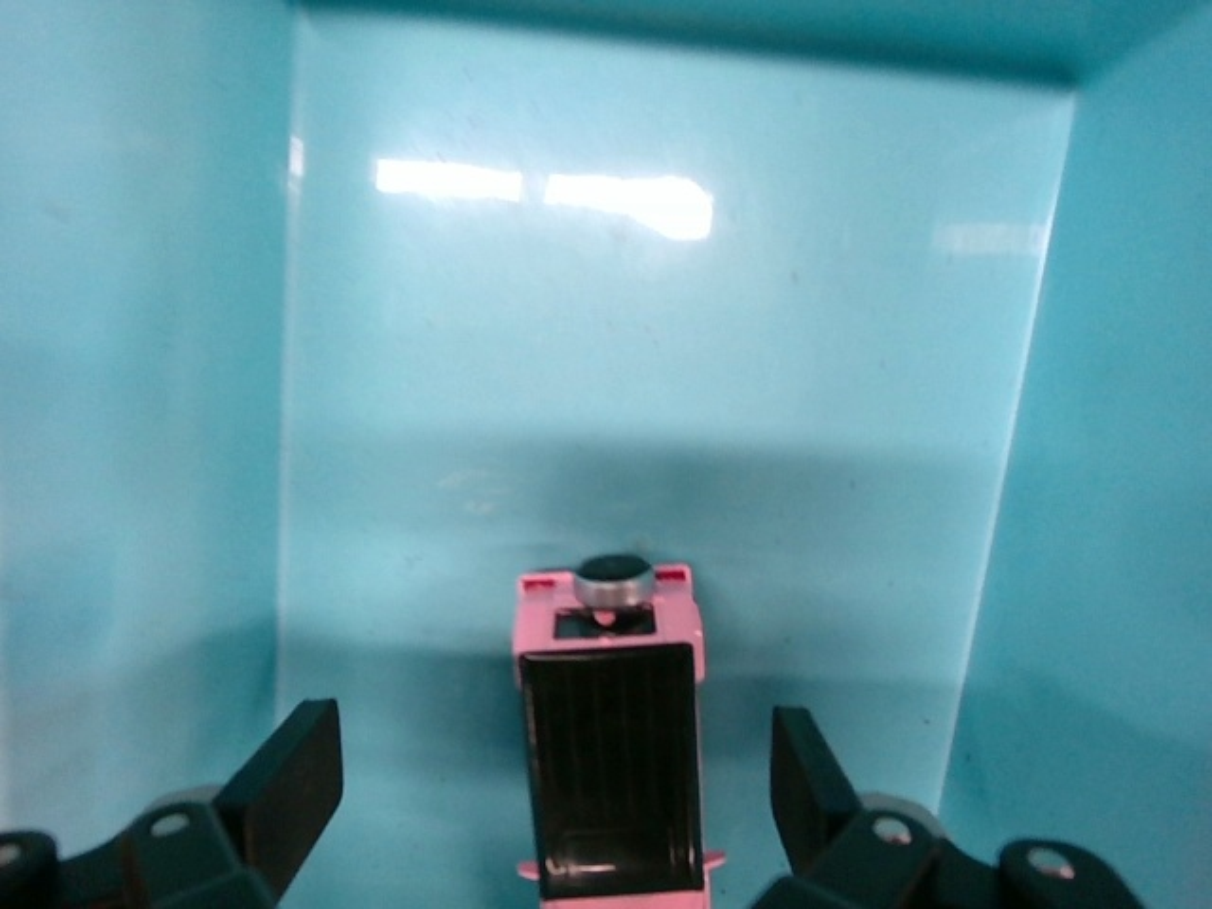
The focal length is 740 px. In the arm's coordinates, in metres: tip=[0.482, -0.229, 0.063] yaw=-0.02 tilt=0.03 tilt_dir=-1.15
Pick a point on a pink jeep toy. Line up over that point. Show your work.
Pink jeep toy: at (610, 750)
Spot straight below the gripper: (564, 694)
Error right in the picture ≈ 0.011 m
Error up in the picture ≈ -0.016 m
Picture right, in the arm's axes = (cos(yaw), sin(yaw)) = (cos(-0.02), sin(-0.02)) = (1.000, -0.020)
Picture up, in the arm's axes = (-sin(yaw), cos(yaw)) = (0.020, 1.000)
Move = error right * picture right + error up * picture up = 0.011 * (1.000, -0.020) + (-0.016) * (0.020, 1.000) = (0.011, -0.016) m
New position = tip + move = (0.482, -0.229) + (0.011, -0.016) = (0.493, -0.245) m
Distance to move = sqrt(0.011^2 + (-0.016)^2) = 0.019 m
Lined up already (within 0.02 m)? 0.019 < 0.02, so yes
